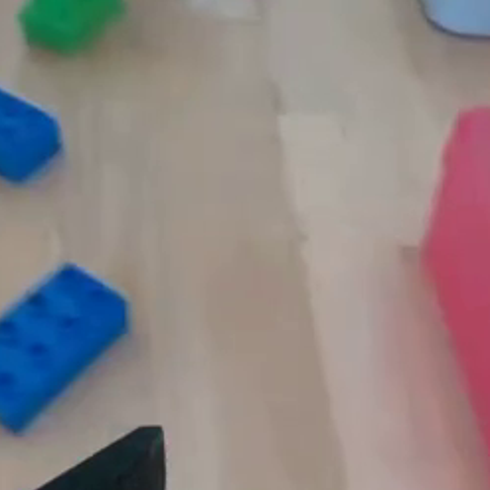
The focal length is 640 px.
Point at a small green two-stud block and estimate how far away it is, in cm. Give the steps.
Pixel: (72, 18)
Edge pixels: (20, 17), (113, 17)
Span in the image = 113 − 20 = 93 px
Real span ≈ 5.1 cm
Depth = focal length × real span / span in the image = 640 × 5.1 / 93 = 35.1 cm
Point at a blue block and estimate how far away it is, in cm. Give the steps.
Pixel: (26, 356)
Edge pixels: (9, 310), (74, 377)
Span in the image = √((74 − 9)² + (377 − 310)²) = 93 px
Real span ≈ 3.3 cm
Depth = focal length × real span / span in the image = 640 × 3.3 / 93 = 22.7 cm
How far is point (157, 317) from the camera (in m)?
0.264
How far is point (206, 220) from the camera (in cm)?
29.8
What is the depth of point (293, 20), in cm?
39.8
